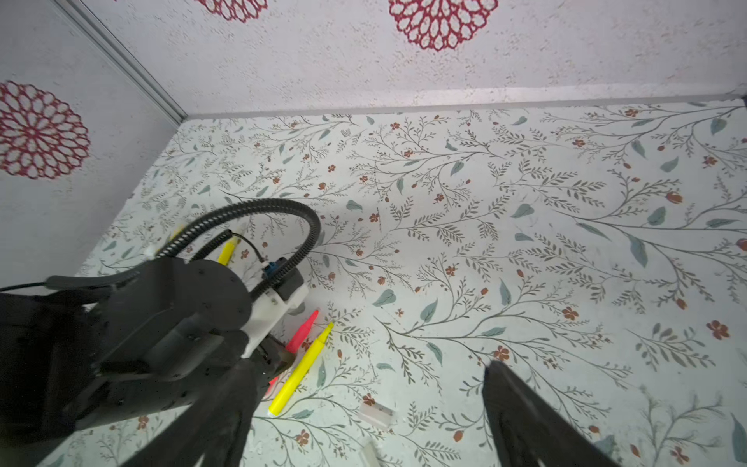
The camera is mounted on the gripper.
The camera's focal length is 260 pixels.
- State the lateral offset of the pink pen located at <304, 329> with respect to the gripper tips. Round it.
- 9 cm left
- To aim straight at the yellow pen located at <297, 376>, how far up or down in the gripper frame should the gripper travel? Round it.
- 22 cm down
- how much to nudge the hand left or right for the floral-patterned table sheet located at <538, 239>
Round it.
- 23 cm right
